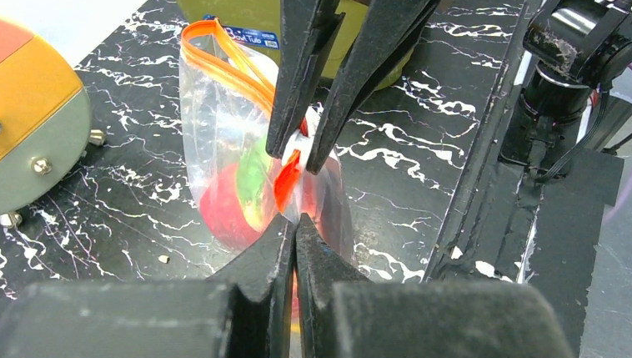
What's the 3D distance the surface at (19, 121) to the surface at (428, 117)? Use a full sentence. As the crow flies, the surface at (19, 121) to the surface at (428, 117) is 49.7cm.
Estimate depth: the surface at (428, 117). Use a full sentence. Measured from the camera, the surface at (428, 117) is 46.6cm away.
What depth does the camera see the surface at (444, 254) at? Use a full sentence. The depth of the surface at (444, 254) is 37.1cm.
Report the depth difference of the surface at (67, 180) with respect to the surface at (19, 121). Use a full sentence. How much farther the surface at (67, 180) is than the surface at (19, 121) from the camera: 9.4cm.
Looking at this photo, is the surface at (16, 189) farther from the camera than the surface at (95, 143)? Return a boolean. false
